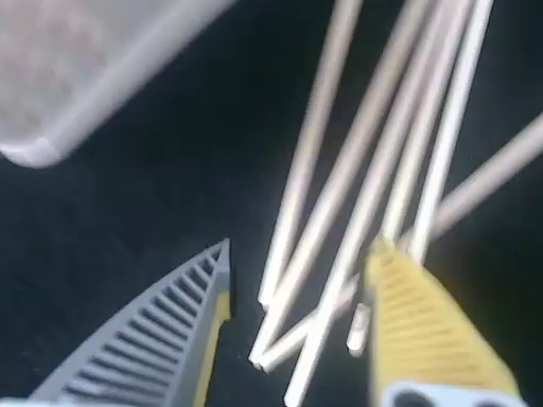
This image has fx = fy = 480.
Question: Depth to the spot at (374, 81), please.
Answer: Around 0.181 m.

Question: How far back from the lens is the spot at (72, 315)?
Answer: Around 0.193 m.

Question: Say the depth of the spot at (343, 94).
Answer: Around 0.182 m.

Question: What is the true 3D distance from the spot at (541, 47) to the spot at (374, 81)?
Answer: Around 0.062 m.

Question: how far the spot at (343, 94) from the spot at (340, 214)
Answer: Around 0.046 m.

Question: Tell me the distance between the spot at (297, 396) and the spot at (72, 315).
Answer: Around 0.093 m.

